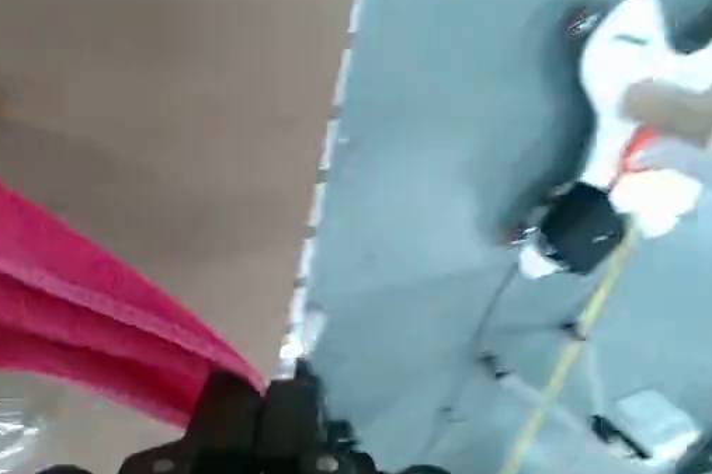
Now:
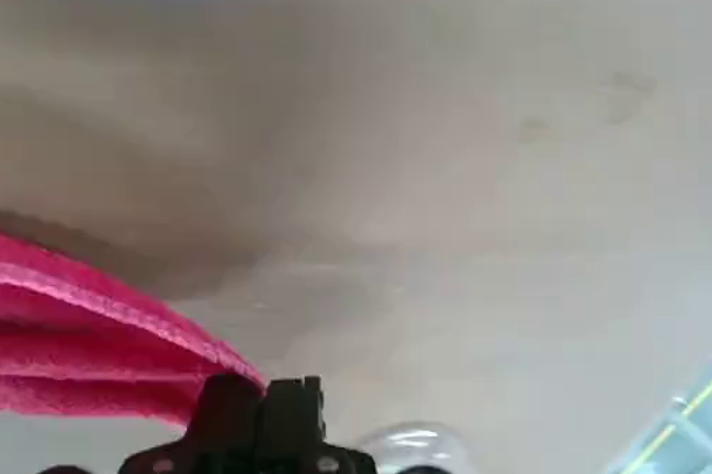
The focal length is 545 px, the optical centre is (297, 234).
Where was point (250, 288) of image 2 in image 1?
out of view
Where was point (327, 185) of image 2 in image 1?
out of view
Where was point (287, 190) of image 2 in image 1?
out of view
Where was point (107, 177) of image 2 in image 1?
out of view
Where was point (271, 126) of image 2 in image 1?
out of view
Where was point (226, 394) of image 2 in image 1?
on the gripper
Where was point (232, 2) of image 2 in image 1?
out of view
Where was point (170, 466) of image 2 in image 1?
on the gripper
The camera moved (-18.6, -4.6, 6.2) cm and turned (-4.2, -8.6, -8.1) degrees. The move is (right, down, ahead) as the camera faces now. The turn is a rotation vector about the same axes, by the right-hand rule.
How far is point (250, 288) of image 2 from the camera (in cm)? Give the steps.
Same point in image 1: out of view, so can't triangulate
Depth by eye ≈ 18.1 cm
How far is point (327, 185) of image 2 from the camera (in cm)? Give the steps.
Same point in image 1: out of view, so can't triangulate
Depth by eye ≈ 16.3 cm
